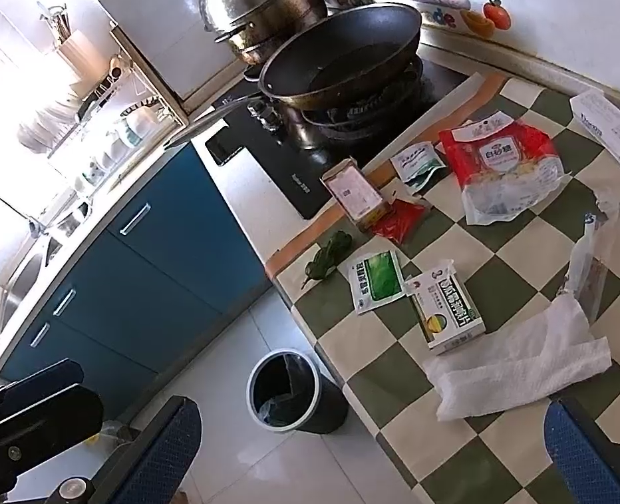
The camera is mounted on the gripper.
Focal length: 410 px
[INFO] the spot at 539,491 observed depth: 30.4 cm.
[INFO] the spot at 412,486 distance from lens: 37.8 cm.
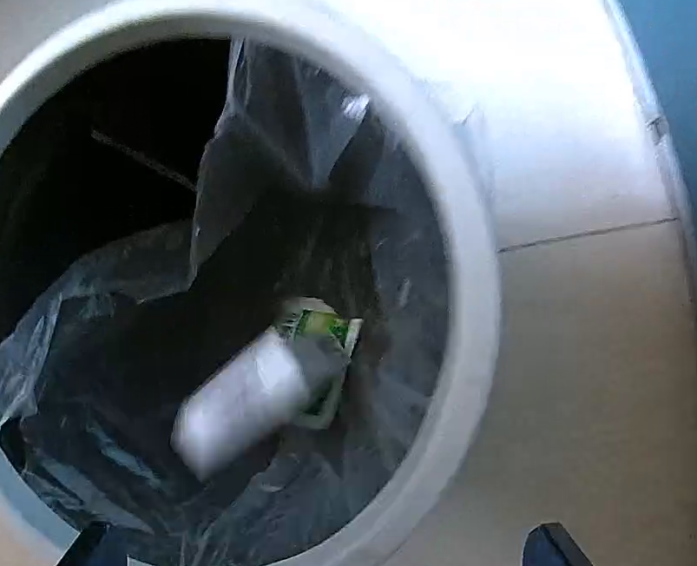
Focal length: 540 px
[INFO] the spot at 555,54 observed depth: 38.9 cm.
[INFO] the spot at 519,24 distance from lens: 39.5 cm.
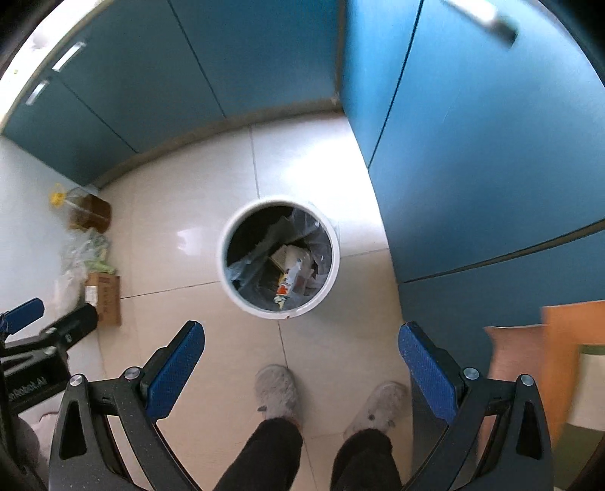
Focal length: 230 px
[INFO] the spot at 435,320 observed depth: 39.2 cm.
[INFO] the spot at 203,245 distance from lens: 73.5 cm.
